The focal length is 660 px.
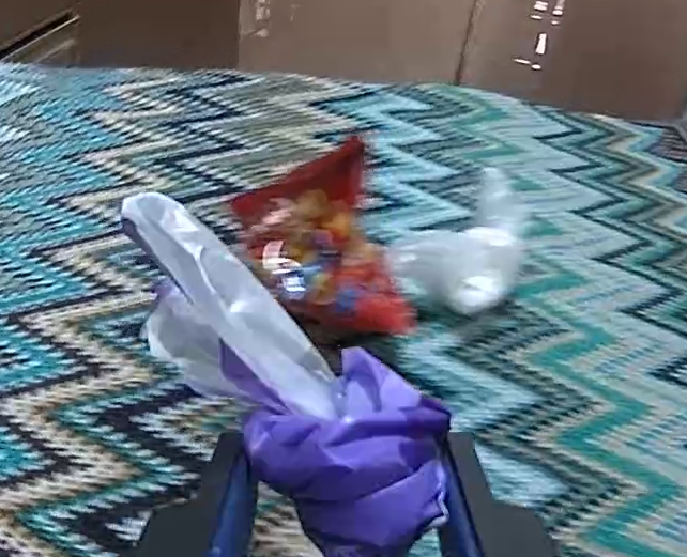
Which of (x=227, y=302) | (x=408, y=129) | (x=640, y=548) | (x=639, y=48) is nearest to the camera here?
(x=227, y=302)

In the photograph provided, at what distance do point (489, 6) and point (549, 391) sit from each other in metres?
1.042

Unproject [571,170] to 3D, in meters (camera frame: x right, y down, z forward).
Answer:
(0.154, -0.073, 0.421)

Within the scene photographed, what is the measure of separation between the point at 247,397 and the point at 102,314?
0.161 metres

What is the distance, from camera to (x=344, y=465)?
3.83 inches

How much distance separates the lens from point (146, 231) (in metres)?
0.130

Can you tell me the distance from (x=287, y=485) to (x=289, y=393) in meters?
0.018

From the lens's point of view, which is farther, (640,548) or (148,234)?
(640,548)

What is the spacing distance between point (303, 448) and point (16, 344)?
0.183m

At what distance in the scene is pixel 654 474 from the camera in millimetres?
235

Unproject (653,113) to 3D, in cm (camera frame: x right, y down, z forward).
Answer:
(61.6, -32.8, 117.6)

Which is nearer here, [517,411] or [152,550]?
[152,550]

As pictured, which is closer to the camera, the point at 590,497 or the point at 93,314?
the point at 590,497

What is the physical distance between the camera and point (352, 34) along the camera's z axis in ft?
4.000

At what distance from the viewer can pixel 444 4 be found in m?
1.144

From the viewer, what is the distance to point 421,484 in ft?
0.333

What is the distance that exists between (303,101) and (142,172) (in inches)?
5.28

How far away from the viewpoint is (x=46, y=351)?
0.237m

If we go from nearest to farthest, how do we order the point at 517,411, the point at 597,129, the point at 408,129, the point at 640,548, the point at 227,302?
1. the point at 227,302
2. the point at 640,548
3. the point at 517,411
4. the point at 408,129
5. the point at 597,129

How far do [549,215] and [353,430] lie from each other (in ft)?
0.988

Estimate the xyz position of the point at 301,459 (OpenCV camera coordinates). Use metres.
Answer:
(-0.007, 0.028, 0.100)

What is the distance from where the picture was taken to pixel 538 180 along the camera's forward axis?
1.318ft

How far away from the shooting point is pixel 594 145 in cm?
45.5
